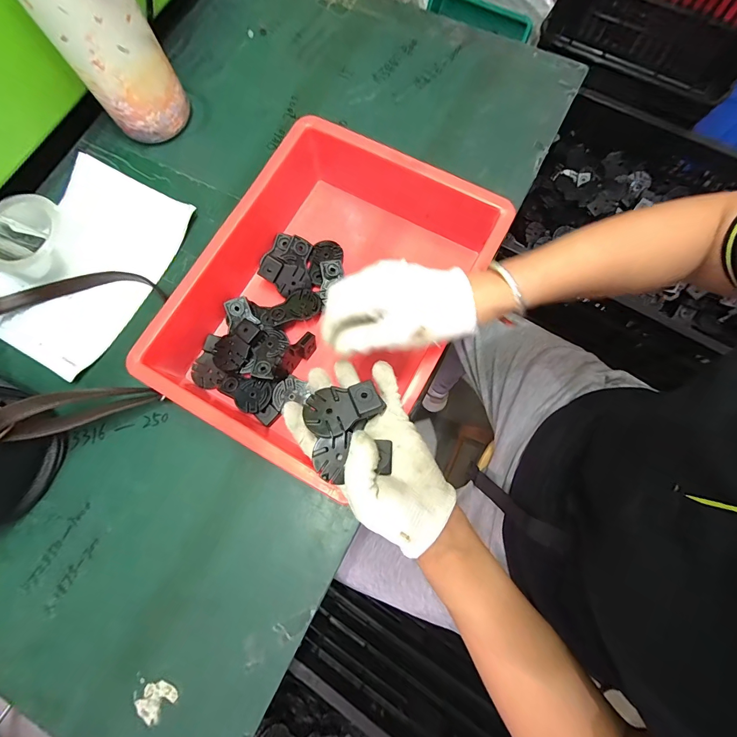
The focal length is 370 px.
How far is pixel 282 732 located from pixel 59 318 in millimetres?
647

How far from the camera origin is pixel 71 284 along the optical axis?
47.1 centimetres

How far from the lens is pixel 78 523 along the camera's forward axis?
40.8 cm

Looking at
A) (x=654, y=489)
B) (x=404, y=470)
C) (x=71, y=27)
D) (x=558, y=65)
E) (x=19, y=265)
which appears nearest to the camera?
(x=654, y=489)

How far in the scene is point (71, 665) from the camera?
0.38 metres

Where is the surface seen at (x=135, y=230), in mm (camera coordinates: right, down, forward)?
(-309, -183, 497)

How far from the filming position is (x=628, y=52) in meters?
0.67

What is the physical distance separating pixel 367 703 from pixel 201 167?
2.579 ft

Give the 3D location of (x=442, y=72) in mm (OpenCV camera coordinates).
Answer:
(106, -424, 537)

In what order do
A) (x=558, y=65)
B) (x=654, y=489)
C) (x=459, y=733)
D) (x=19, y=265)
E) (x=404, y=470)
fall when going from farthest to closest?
(x=459, y=733) → (x=558, y=65) → (x=19, y=265) → (x=404, y=470) → (x=654, y=489)

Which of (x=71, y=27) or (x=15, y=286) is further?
(x=15, y=286)

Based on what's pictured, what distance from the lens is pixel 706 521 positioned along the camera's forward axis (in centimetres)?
20.4

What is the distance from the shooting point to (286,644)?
0.38 m

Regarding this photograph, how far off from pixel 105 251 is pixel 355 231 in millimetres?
328

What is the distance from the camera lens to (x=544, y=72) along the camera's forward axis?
51.6 centimetres

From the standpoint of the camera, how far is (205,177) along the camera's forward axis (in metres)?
0.51

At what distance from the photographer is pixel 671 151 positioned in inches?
26.38

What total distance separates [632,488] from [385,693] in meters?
0.54

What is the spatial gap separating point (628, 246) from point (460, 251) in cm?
20.3

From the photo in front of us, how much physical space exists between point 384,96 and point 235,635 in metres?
0.69

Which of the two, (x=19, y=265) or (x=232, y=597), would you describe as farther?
(x=19, y=265)

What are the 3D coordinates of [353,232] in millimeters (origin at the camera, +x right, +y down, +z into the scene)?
(-19, -173, 476)

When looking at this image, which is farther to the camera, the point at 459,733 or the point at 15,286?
the point at 459,733
